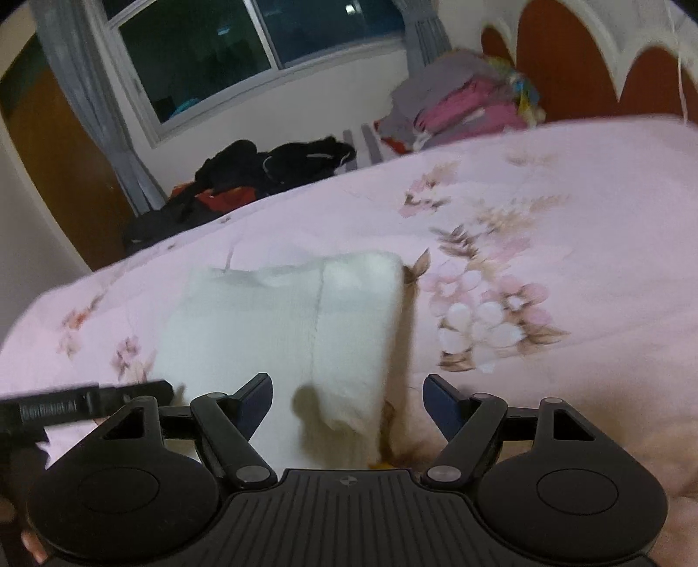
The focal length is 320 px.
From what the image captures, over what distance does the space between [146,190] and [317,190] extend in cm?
179.6

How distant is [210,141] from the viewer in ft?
5.345

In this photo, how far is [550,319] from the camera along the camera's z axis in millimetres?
194

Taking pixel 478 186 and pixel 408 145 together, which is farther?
pixel 408 145

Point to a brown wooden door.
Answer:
(52, 165)

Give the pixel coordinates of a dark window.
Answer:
[244, 47]

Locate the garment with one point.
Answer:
(279, 322)

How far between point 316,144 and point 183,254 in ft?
2.996

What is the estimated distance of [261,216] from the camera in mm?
425

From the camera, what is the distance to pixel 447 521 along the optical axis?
0.044m

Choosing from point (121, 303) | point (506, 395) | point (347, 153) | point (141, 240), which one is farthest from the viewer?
point (347, 153)

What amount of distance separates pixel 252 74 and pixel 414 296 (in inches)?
72.07

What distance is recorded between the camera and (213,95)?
1.481m

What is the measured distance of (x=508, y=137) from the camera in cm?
39.9

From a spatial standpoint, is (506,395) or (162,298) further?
(162,298)

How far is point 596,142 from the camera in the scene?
12.97 inches

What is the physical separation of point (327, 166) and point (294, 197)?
2.564ft

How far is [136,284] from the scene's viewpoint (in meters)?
0.417

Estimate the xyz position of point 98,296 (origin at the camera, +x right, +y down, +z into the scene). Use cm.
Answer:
(-43.7, -0.8, 44.4)

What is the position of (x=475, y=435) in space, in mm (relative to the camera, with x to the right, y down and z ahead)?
(31, 33, 71)
